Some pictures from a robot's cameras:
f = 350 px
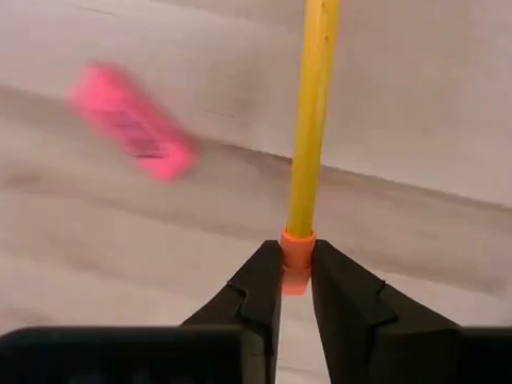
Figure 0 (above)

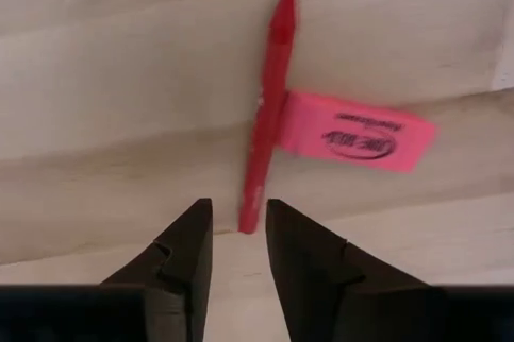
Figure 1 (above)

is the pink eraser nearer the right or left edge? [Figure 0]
left
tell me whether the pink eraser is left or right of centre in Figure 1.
right
